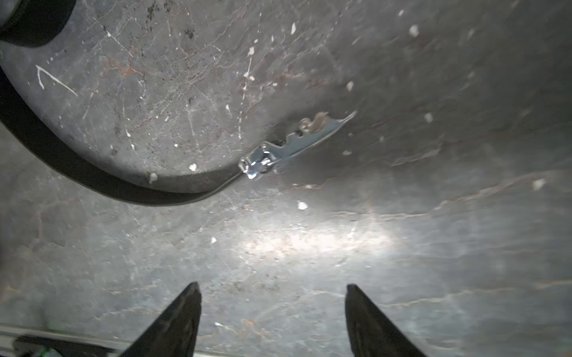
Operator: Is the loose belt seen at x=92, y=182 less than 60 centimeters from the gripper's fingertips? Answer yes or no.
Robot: Yes
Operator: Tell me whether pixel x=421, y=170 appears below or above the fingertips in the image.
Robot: Above
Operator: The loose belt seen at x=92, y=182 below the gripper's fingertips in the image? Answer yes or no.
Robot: No
